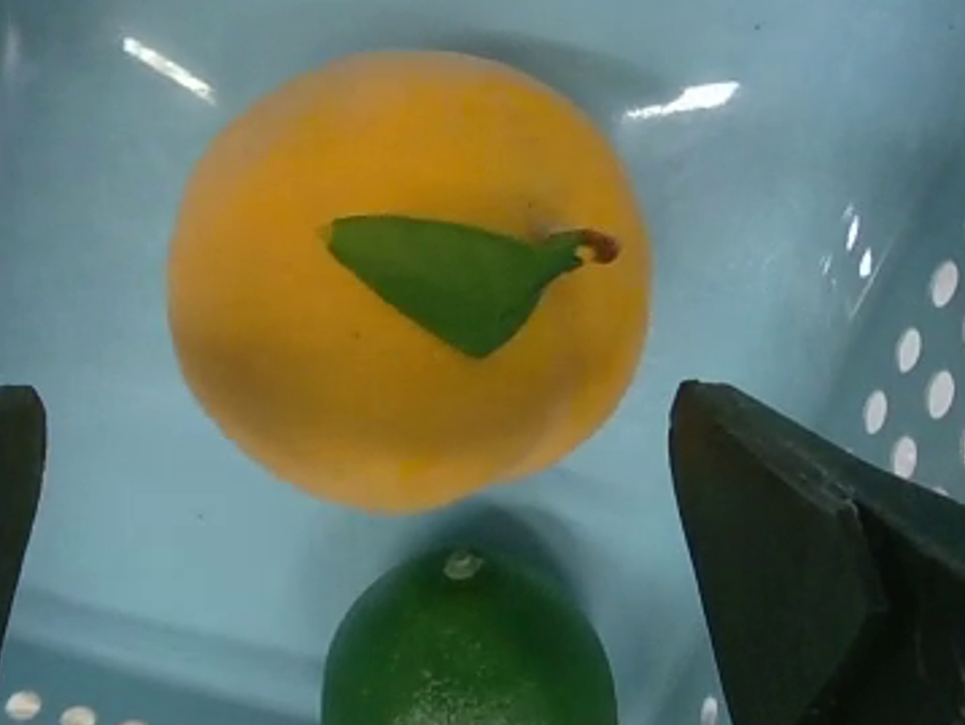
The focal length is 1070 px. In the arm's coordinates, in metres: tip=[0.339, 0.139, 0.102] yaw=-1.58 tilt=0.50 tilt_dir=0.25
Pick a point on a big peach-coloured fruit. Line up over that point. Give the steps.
Big peach-coloured fruit: at (319, 375)
Where the gripper would land: (357, 396)
Gap right in the image ≈ -0.005 m
Gap up in the image ≈ 0.003 m
Image right, in the arm's axes = (cos(yaw), sin(yaw)) = (cos(-1.58), sin(-1.58)) = (-0.009, -1.000)
Image up, in the arm's axes = (-sin(yaw), cos(yaw)) = (1.000, -0.009)
Move = gap right × image right + gap up × image up = -0.005 × (-0.009, -1.000) + 0.003 × (1.000, -0.009) = (0.003, 0.005) m
Target = tip + move = (0.339, 0.139) + (0.003, 0.005) = (0.342, 0.144) m
Length of the move = √(0.003² + 0.005²) = 0.006 m
Lined up before moving (within 0.02 m)? 0.006 < 0.02, so yes
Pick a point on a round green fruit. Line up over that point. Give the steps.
Round green fruit: at (467, 691)
Where the gripper would land: (357, 396)
Gap right in the image ≈ 0.016 m
Gap up in the image ≈ -0.089 m
Image right, in the arm's axes = (cos(yaw), sin(yaw)) = (cos(-1.58), sin(-1.58)) = (-0.009, -1.000)
Image up, in the arm's axes = (-sin(yaw), cos(yaw)) = (1.000, -0.009)
Move = gap right × image right + gap up × image up = 0.016 × (-0.009, -1.000) + (-0.089) × (1.000, -0.009) = (-0.089, -0.015) m
Target = tip + move = (0.339, 0.139) + (-0.089, -0.015) = (0.250, 0.124) m
Length of the move = √((-0.089)² + (-0.015)²) = 0.090 m
Lined up before moving (within 0.02 m)? 0.090 ≥ 0.02, so no
